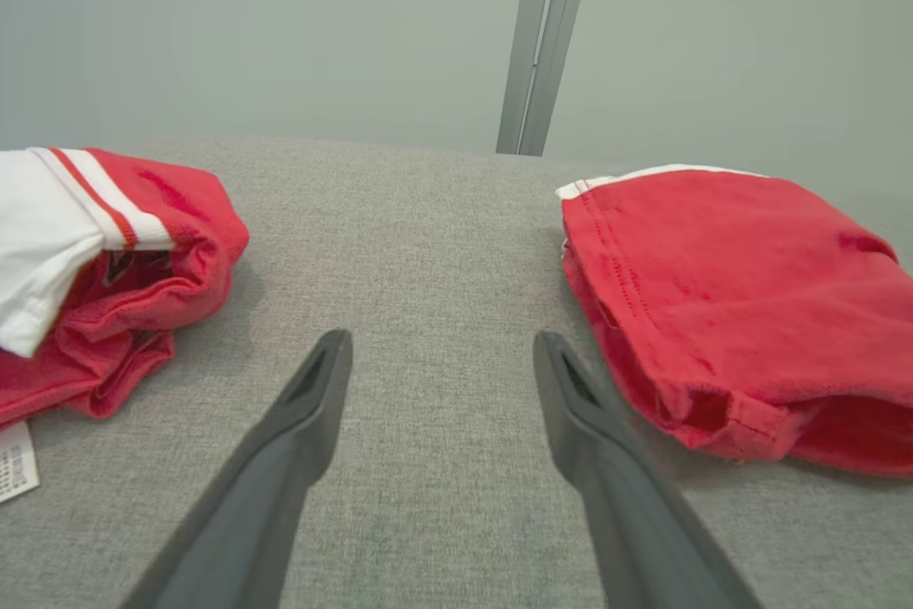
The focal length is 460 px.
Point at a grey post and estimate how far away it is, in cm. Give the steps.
Pixel: (523, 75)
Endpoints: (507, 71), (559, 80)
Span in the image = sqrt((559 - 507)**2 + (80 - 71)**2) = 53 px
Real span ~ 7.3 cm
Distance from the camera = focal length * real span / span in the image = 460 * 7.3 / 53 = 63.4 cm
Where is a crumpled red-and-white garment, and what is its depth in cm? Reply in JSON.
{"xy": [64, 252], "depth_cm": 14.1}
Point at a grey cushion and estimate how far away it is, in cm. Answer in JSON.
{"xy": [411, 232], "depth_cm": 26.4}
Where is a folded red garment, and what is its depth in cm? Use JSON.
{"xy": [765, 309], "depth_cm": 15.5}
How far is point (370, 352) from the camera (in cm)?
19.5
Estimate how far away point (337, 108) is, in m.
0.65
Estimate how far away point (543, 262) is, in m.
0.25
